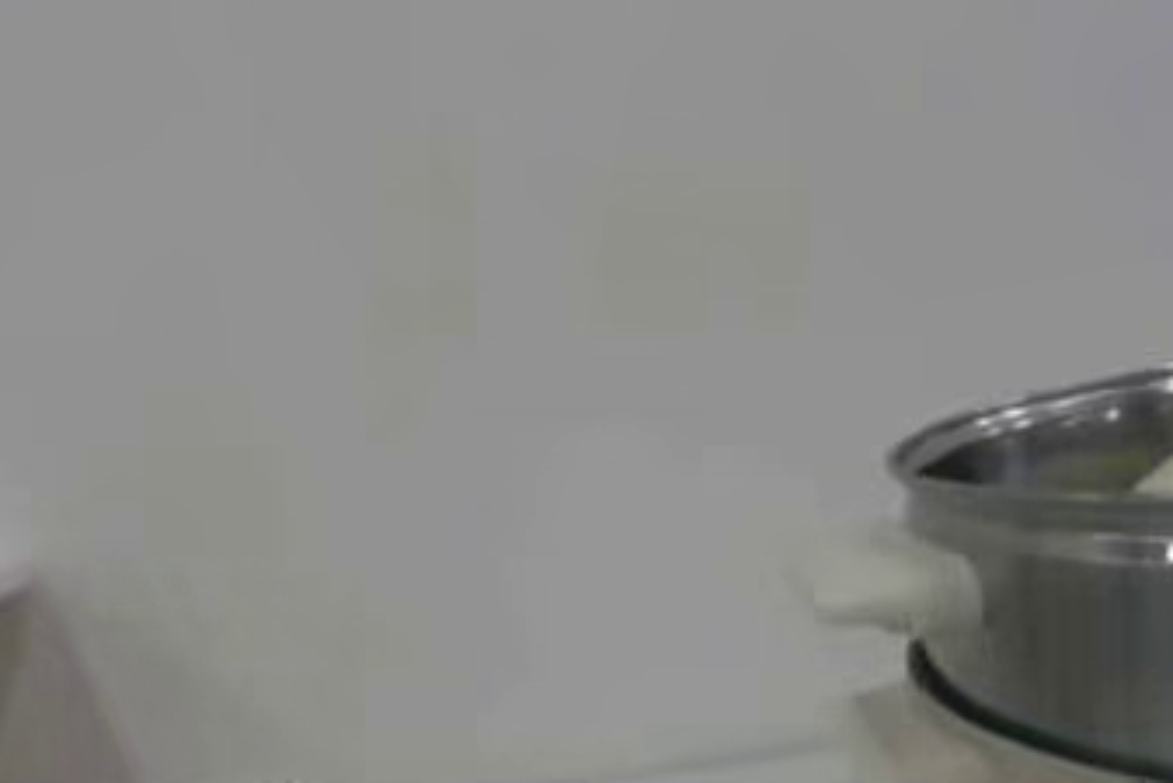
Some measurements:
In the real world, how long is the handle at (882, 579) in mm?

It measures roughly 54 millimeters.

